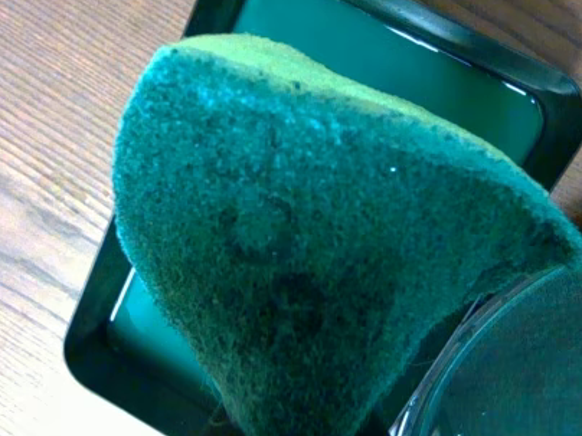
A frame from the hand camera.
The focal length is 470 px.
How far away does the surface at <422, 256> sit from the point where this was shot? 6.2 cm
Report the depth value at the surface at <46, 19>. 28.6 cm
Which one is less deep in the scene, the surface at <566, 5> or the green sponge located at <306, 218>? the green sponge located at <306, 218>
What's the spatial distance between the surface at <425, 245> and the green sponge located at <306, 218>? 1.6 cm
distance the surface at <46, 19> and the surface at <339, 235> 30.1 cm
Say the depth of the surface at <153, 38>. 27.5 cm
